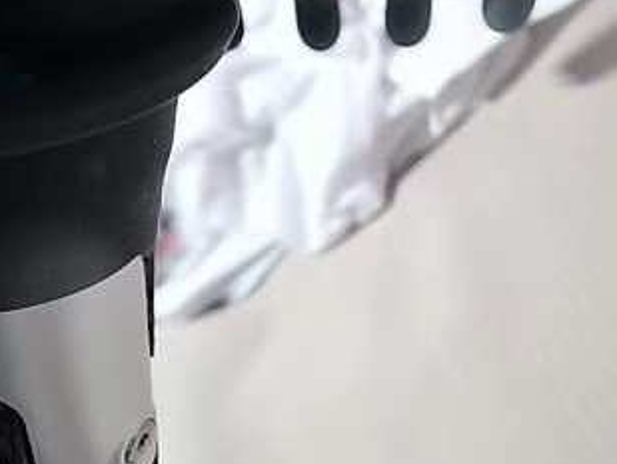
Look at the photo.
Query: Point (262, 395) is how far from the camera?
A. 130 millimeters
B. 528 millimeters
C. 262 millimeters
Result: C.
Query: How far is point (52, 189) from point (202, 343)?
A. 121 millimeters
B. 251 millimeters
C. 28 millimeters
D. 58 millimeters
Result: B.
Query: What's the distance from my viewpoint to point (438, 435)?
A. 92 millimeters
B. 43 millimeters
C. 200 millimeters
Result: C.
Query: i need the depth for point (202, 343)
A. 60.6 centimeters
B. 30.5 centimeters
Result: B.
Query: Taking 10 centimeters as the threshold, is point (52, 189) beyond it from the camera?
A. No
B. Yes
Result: A.
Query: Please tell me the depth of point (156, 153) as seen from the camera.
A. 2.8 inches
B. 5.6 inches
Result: A.
